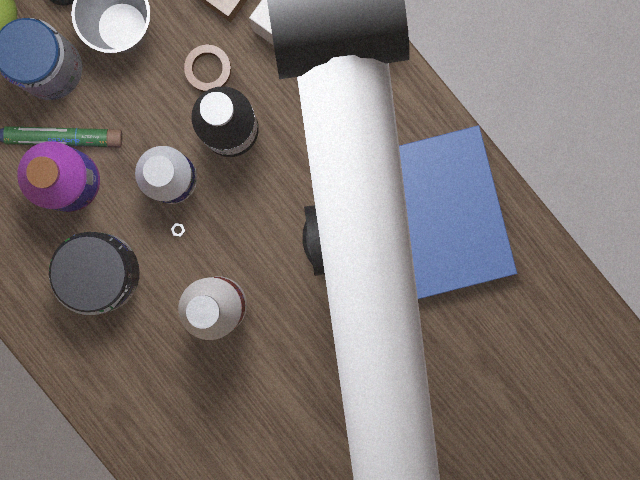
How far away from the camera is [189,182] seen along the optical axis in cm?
163.1

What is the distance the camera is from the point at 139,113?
5.631 ft

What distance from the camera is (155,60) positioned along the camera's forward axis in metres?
1.717

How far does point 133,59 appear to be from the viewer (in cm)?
171.7

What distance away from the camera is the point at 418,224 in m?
1.682

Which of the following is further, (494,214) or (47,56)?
(494,214)

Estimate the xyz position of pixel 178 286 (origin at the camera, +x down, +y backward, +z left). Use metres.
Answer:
(0.049, -1.714, 0.148)

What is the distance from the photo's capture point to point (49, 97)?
1.686 meters

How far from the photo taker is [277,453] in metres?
1.712

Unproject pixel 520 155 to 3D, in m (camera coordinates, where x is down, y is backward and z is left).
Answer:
(-0.138, -2.666, -0.327)

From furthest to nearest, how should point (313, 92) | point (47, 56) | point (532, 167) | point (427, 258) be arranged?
point (532, 167)
point (427, 258)
point (47, 56)
point (313, 92)

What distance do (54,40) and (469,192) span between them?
448 mm

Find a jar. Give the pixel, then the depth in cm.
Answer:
(93, 273), 162.0 cm

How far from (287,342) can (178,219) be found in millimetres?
172

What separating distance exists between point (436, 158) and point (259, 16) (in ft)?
0.769

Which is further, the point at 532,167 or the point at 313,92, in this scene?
the point at 532,167

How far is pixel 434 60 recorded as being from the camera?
8.753 ft

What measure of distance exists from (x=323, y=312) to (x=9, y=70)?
0.412 m
